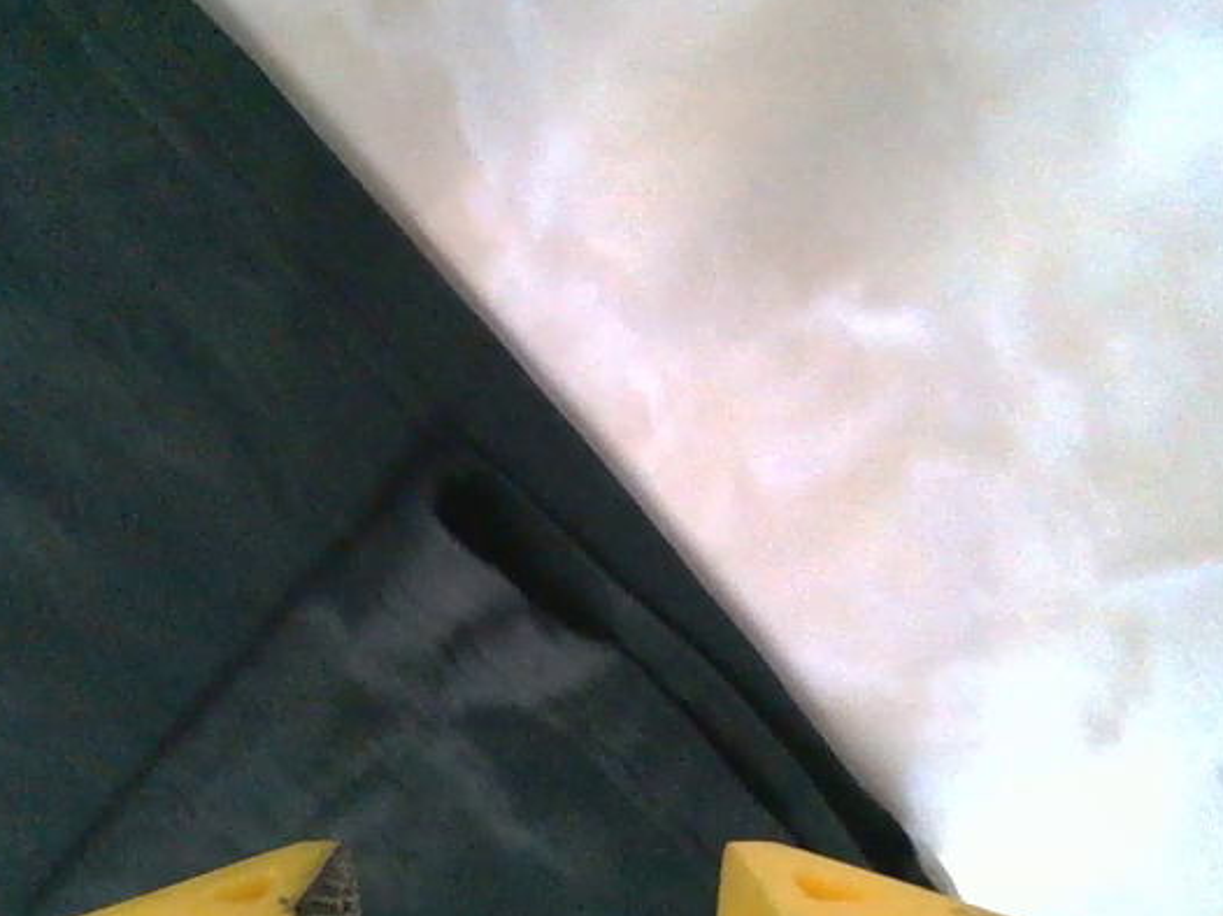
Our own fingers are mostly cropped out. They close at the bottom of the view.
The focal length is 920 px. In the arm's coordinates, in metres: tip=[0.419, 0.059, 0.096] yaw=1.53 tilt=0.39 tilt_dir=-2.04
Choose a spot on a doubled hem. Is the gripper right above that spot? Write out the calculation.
Doubled hem: pixel (577, 605)
Going straight down, the gripper lands at: (695, 606)
Error right in the picture ≈ -0.022 m
Error up in the picture ≈ -0.002 m
Picture right, in the arm's axes = (cos(yaw), sin(yaw)) = (cos(1.53), sin(1.53)) = (0.041, 0.999)
Picture up, in the arm's axes = (-sin(yaw), cos(yaw)) = (-0.999, 0.041)
Move = error right * picture right + error up * picture up = -0.022 * (0.041, 0.999) + (-0.002) * (-0.999, 0.041) = (0.001, -0.022) m
Goal = tip + move = (0.419, 0.059) + (0.001, -0.022) = (0.420, 0.037) m
Length of the move = sqrt(0.001^2 + (-0.022)^2) = 0.022 m
Lined up (within 0.02 m)? 0.022 >= 0.02, so no
